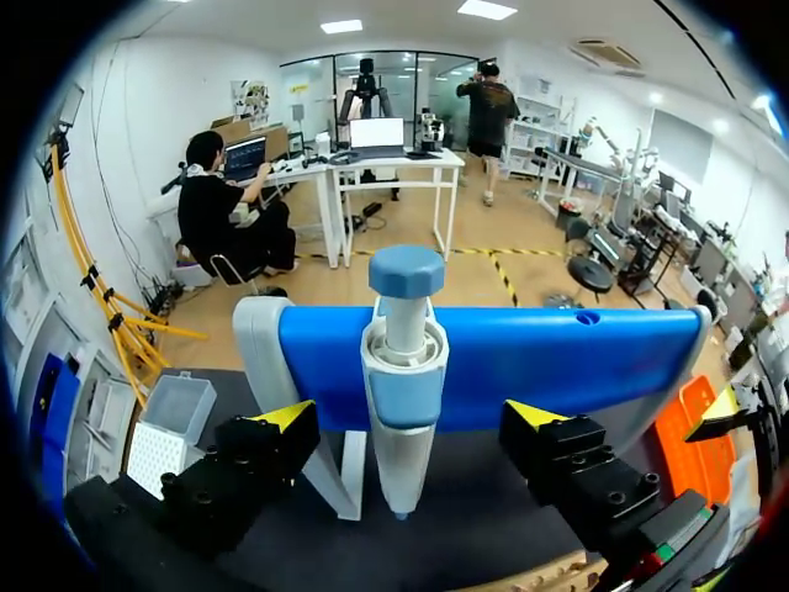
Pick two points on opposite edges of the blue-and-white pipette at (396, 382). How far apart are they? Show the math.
True size ≈ 2.1 cm
Endpoints: (365, 382), (443, 382)
Size in pixels = 443 − 365 = 78 px
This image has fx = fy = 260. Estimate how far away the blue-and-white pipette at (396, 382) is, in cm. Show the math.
Distance = focal length × true size ÷ size in pixels = 260 × 2.1 ÷ 78 = 7.0 cm
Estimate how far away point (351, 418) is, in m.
0.117
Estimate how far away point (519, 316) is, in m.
0.098
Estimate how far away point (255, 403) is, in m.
0.326
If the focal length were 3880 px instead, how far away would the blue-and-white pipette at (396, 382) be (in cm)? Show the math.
Distance = focal length × true size ÷ size in pixels = 3880 × 2.1 ÷ 78 = 104.5 cm
